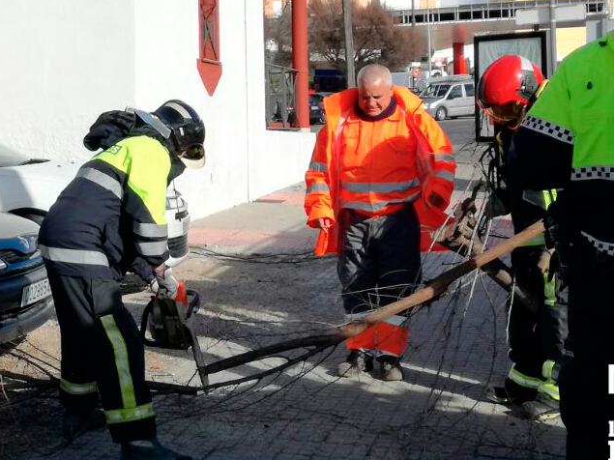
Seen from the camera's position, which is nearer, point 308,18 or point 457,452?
point 457,452

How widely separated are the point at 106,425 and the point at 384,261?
198 cm

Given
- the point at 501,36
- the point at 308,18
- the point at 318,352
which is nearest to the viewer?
the point at 318,352

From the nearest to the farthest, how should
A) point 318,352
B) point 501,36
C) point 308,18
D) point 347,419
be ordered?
point 318,352 → point 347,419 → point 501,36 → point 308,18

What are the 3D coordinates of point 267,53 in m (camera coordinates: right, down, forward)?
(-1.55, -6.88, 34.15)

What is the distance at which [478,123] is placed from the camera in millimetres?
6786

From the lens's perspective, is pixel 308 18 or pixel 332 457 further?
pixel 308 18

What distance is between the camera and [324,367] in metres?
5.71

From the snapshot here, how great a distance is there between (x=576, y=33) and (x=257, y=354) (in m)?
56.5

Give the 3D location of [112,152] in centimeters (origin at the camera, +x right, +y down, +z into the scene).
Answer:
(-93, -37, 420)

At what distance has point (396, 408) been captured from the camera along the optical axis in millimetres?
4933

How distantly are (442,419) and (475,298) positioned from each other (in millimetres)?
2612

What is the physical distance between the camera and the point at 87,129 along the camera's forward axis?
10386 millimetres

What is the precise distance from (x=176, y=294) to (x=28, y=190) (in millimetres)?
3844

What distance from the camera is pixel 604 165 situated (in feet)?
8.81

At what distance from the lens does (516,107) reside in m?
4.69

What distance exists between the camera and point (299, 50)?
18097mm

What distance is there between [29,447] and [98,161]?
1479 mm

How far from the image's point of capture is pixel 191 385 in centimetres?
508

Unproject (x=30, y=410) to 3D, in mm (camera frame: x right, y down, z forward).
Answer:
(-1525, 995, 4818)

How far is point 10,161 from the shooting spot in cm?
833

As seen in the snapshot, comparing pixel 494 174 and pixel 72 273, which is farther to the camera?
pixel 494 174

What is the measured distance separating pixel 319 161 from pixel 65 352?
206cm
